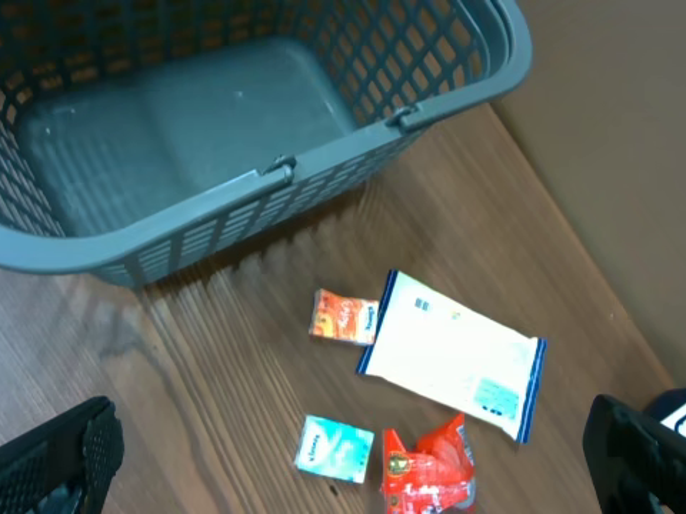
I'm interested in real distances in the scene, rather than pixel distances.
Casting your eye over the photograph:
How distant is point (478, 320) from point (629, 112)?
33.3 cm

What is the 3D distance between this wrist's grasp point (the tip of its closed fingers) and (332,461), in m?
0.43

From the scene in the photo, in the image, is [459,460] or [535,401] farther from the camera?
[535,401]

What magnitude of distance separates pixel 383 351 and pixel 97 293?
318mm

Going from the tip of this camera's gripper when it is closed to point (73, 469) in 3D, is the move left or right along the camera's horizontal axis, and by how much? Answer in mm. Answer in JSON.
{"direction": "left", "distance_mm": 49}

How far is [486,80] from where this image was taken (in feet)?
1.16

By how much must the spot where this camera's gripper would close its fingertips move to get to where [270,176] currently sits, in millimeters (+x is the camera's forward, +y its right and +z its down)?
(182, -44, -82)

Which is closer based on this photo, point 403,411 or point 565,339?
point 403,411

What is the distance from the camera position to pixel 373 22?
1.644 feet

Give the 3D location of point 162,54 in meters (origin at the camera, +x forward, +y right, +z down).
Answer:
(0.531, -0.206, -0.230)

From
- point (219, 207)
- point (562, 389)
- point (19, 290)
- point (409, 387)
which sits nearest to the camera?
point (219, 207)

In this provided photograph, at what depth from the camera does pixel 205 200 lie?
0.26 m

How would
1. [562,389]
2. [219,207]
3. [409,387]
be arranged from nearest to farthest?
[219,207], [409,387], [562,389]

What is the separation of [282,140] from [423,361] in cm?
31.9

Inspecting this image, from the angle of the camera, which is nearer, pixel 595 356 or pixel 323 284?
pixel 323 284

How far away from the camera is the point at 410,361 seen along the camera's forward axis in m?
0.55

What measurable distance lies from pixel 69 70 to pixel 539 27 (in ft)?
1.93

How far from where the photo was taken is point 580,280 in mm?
694

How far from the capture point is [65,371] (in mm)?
458

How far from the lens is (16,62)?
0.43 m

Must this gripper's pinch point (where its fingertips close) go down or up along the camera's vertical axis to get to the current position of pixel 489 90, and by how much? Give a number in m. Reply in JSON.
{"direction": "up", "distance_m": 0.161}

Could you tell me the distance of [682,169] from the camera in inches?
22.22

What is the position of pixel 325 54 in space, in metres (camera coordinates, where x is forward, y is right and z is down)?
(0.593, -0.023, -0.258)

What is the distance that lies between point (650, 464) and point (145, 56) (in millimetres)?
579

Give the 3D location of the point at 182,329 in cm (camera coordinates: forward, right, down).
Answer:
(50.2, -17.3, 7.8)

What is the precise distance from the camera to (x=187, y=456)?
46.8 cm

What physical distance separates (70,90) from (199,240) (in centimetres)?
26.2
